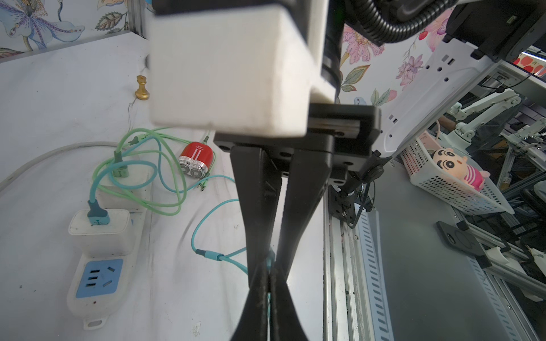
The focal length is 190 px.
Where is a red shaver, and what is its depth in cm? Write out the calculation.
Pixel: (194, 158)
Edge pixels: (181, 153), (211, 165)
Apparent size = √((211 − 181)² + (165 − 153)²) = 32 px
Real size ≈ 5.8 cm
Distance from the camera = focal length × real size ÷ apparent size = 190 × 5.8 ÷ 32 = 34.4 cm
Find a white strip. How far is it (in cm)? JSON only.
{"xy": [97, 307], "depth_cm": 19.6}
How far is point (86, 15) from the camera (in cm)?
51.2
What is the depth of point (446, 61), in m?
0.288
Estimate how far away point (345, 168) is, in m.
0.125
